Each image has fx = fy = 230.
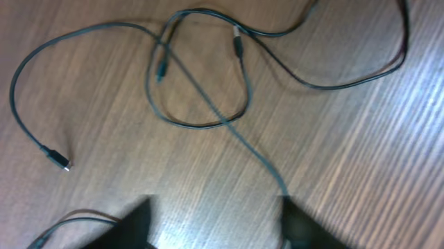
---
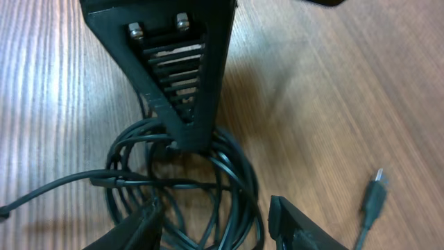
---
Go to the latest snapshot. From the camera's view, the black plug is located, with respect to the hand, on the right.
